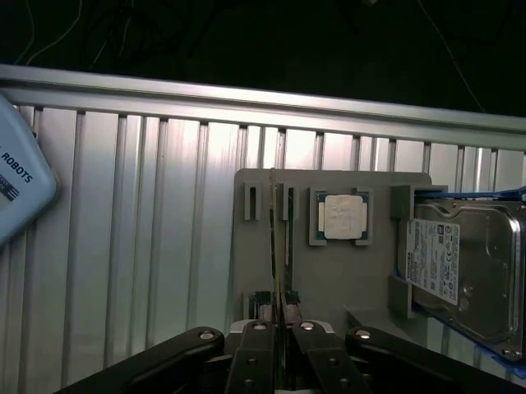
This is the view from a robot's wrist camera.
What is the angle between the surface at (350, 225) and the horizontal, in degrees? 1
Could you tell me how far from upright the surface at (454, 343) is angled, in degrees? 90
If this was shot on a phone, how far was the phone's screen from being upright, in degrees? 84
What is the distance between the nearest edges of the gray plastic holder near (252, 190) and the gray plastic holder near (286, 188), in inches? 0.8
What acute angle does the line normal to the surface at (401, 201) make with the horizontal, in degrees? 0
